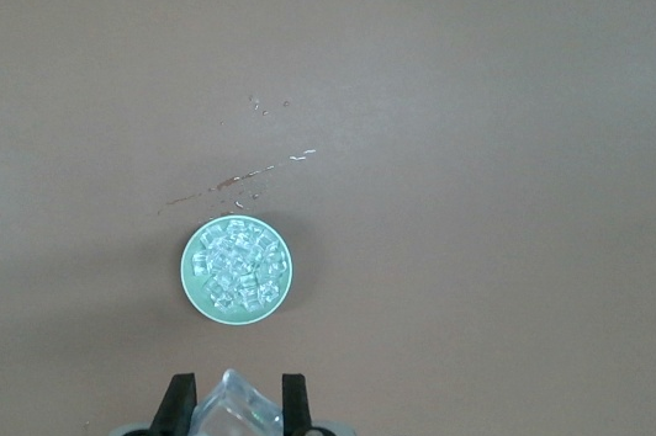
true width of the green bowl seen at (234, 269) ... 13.5 cm
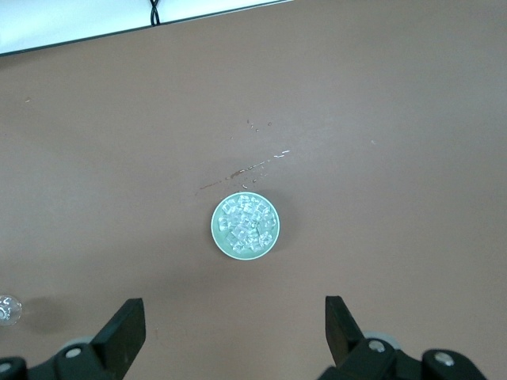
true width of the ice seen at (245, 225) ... 11.4 cm
